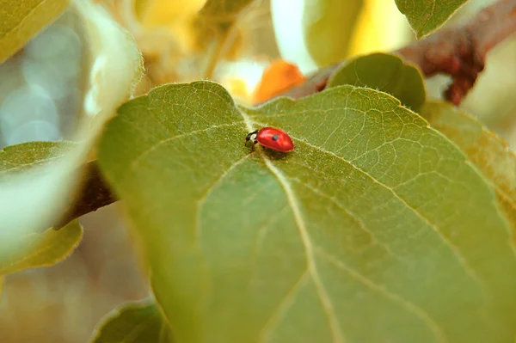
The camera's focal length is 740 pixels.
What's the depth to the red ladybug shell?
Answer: Approx. 8.2 centimeters
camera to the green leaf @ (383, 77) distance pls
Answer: Approx. 10.0 centimeters
